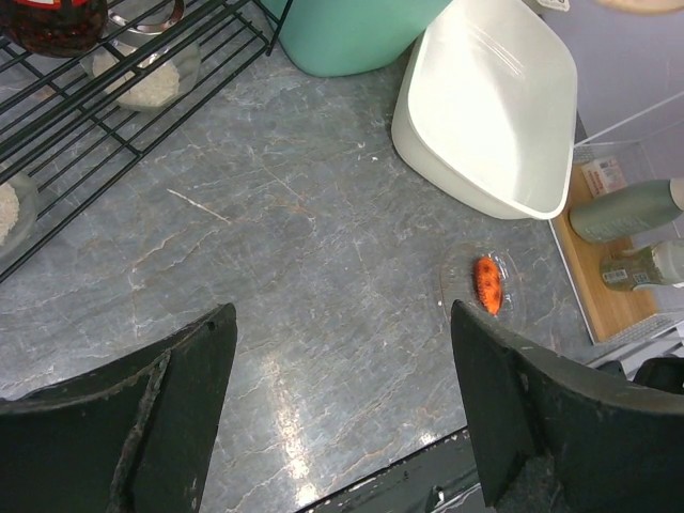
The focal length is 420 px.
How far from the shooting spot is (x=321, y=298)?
1.512ft

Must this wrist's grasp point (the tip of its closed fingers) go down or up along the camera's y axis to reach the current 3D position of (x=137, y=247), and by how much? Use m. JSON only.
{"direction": "up", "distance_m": 0.029}

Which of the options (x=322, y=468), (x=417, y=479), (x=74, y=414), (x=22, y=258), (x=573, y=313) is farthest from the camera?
(x=573, y=313)

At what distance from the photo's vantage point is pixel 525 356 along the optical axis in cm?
9.3

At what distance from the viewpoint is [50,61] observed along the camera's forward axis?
0.391 metres

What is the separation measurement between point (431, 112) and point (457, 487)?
0.491 m

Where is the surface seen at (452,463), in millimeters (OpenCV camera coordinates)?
(121, 239, 483)

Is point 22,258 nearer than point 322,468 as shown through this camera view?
Yes

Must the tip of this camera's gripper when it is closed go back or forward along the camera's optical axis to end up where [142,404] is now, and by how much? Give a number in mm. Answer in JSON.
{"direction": "back", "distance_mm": 69}

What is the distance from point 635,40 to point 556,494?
0.925 meters

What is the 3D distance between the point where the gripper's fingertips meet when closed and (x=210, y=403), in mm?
53

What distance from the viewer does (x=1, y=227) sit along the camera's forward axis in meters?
0.312

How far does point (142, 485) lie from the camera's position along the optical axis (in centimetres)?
8.1

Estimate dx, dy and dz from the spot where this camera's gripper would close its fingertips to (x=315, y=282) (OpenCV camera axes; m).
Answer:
(-0.034, 0.008, 0.313)

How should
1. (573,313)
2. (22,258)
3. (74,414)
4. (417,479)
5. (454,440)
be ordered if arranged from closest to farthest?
(74,414), (22,258), (417,479), (454,440), (573,313)

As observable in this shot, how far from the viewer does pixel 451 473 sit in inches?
18.84

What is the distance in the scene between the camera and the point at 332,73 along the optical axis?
525 millimetres

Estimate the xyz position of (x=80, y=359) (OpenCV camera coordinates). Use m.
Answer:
(-0.225, 0.086, 0.348)

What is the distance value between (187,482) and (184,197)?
14.17 inches

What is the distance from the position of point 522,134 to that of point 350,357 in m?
0.477

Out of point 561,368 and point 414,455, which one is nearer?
point 561,368

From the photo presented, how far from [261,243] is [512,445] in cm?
37.9

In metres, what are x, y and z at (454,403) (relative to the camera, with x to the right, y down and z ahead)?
(0.129, 0.177, 0.507)

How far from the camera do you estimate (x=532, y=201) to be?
60.5cm

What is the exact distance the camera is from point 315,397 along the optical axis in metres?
0.431

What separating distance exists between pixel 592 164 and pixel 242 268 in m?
0.626
